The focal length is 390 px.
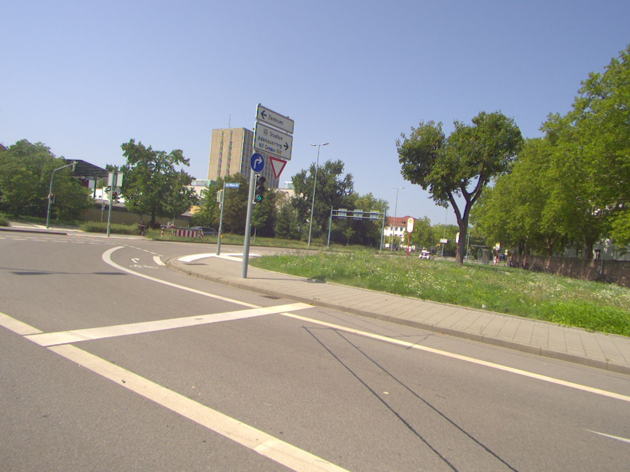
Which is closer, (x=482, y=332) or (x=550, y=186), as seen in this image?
(x=482, y=332)

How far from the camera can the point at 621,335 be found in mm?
8793

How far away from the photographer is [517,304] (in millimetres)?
10409

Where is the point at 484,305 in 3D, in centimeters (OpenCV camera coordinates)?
(463, 184, 1053)

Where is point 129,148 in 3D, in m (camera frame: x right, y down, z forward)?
(-24.08, -10.85, 50.92)

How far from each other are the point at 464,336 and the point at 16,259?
12.2m

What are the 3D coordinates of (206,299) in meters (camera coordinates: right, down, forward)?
(-2.38, 1.36, 8.52)

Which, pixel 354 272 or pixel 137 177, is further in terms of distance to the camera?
pixel 137 177

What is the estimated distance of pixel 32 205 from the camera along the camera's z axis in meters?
47.6

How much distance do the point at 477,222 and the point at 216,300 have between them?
201ft

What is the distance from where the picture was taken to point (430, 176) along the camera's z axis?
24.9 m

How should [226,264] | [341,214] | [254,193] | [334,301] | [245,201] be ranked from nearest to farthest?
[334,301], [226,264], [245,201], [341,214], [254,193]

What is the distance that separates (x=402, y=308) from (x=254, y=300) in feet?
12.0

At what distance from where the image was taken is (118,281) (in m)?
9.53

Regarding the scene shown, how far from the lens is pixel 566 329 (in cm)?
913

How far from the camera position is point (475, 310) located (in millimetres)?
10354

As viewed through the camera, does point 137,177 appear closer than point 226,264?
No

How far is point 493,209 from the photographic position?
54.0 metres

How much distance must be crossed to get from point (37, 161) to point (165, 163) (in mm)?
18218

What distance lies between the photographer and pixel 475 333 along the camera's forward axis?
25.4ft

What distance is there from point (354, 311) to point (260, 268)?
6625 millimetres

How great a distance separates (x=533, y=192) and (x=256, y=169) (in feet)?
120

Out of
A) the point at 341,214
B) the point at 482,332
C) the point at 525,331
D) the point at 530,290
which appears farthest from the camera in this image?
the point at 341,214
